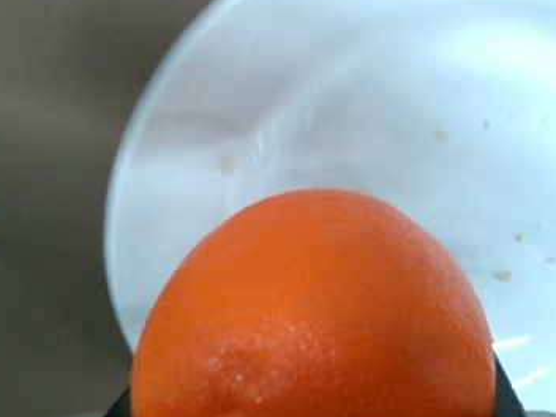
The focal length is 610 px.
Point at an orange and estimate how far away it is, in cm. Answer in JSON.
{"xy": [313, 364], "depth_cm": 10.4}
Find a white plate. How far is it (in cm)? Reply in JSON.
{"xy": [544, 60], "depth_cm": 19.2}
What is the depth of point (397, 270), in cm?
11.7
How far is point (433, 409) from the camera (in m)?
0.107
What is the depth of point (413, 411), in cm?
10.5
